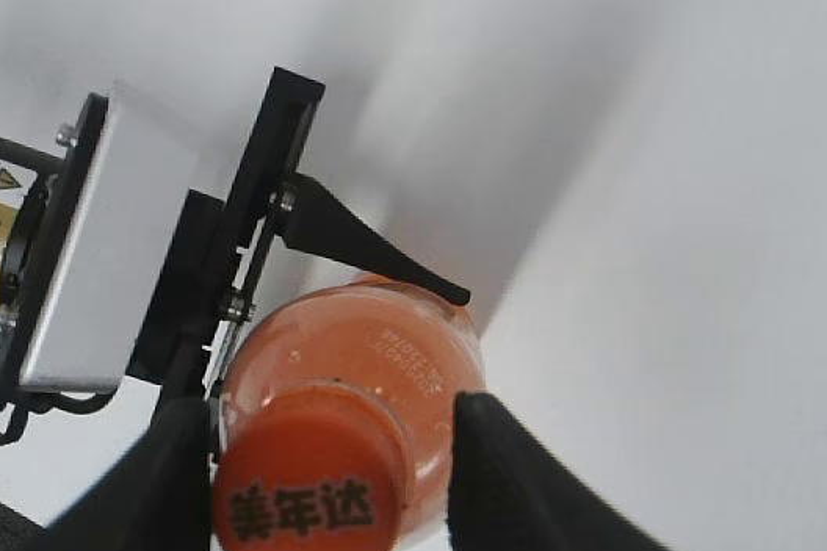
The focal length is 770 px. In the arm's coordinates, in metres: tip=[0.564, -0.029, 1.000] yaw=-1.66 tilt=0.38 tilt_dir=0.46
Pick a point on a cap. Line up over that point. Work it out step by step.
Cap: at (309, 514)
Spot straight below the gripper: (334, 456)
Gap right in the picture ≈ -0.002 m
Gap up in the picture ≈ -0.006 m
Picture right, in the arm's axes = (cos(yaw), sin(yaw)) = (cos(-1.66), sin(-1.66)) = (-0.089, -0.996)
Picture up, in the arm's axes = (-sin(yaw), cos(yaw)) = (0.996, -0.089)
Move = gap right * picture right + gap up * picture up = -0.002 * (-0.089, -0.996) + (-0.006) * (0.996, -0.089) = (-0.006, 0.003) m
New position = tip + move = (0.564, -0.029) + (-0.006, 0.003) = (0.558, -0.026) m
Length of the move = sqrt((-0.006)^2 + 0.003^2) = 0.007 m
Lined up already (within 0.02 m)? 0.007 < 0.02, so yes
